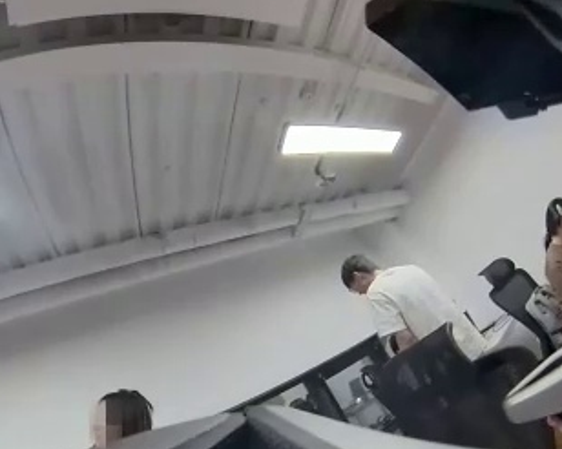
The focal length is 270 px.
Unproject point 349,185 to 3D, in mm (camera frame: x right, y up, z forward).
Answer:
(762, 443, 3152)

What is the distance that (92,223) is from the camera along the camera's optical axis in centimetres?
180.2

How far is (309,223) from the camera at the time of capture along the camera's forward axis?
233.8 centimetres

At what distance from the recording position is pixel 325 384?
2170 millimetres

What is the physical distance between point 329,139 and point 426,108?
66.20 inches

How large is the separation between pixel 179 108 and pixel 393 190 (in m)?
2.379

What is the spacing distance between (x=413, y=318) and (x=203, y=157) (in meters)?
1.725

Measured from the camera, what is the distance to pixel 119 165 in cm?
167.1

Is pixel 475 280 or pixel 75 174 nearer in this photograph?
pixel 75 174

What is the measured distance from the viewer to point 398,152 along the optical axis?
3047 mm

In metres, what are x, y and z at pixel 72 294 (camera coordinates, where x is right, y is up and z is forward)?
(-1.382, -0.426, 1.455)

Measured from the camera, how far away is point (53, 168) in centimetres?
139.7

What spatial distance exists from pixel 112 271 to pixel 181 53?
1397 millimetres

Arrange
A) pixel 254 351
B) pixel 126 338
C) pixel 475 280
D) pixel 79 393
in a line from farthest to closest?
pixel 475 280, pixel 254 351, pixel 126 338, pixel 79 393

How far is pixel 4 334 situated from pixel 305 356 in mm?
2628

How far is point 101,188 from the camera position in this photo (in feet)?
5.551

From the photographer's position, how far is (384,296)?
1350mm

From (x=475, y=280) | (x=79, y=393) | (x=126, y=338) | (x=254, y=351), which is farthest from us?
(x=475, y=280)

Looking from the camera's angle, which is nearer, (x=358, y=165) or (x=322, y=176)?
(x=322, y=176)

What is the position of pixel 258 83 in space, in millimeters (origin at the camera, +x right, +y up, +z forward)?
(-131, 981, 1865)

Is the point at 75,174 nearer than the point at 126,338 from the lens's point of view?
Yes

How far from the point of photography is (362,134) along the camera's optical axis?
1.905 metres

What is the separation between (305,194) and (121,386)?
250.0 centimetres
